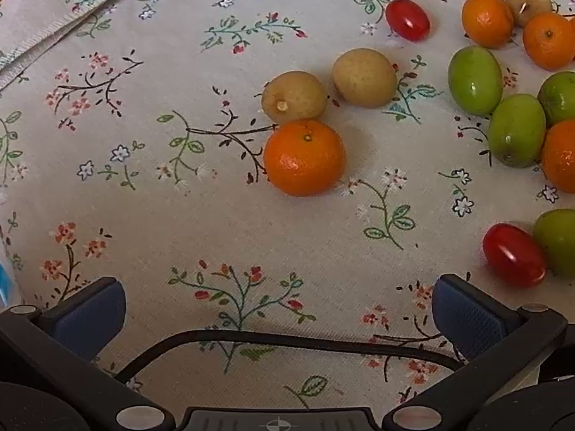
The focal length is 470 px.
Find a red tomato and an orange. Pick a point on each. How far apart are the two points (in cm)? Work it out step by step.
Red tomato: at (513, 253), depth ≈ 17.2 cm
Orange: at (302, 156), depth ≈ 19.1 cm
Offset across the image ≈ 9.3 cm
Depth offset = 19.1 - 17.2 = 1.9 cm
Straight-line distance = √(offset across the image² + depth offset²) = √(9.3² + 1.9²) = 9.5 cm
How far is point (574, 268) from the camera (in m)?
0.168
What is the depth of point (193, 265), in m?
0.193
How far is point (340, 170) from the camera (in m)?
0.197
